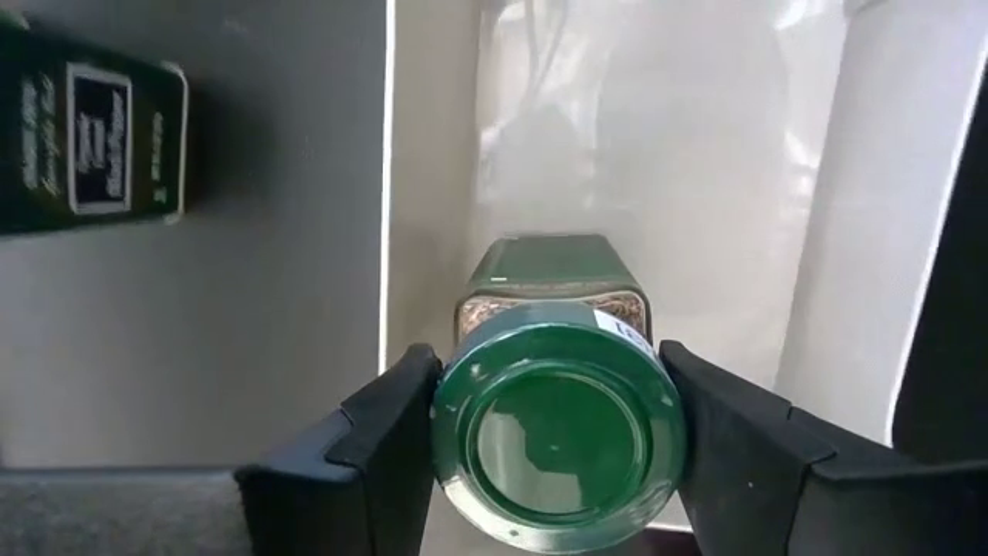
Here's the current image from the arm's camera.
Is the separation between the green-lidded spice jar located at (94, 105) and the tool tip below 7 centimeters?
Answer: No.
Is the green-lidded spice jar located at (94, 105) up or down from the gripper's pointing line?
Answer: Up.
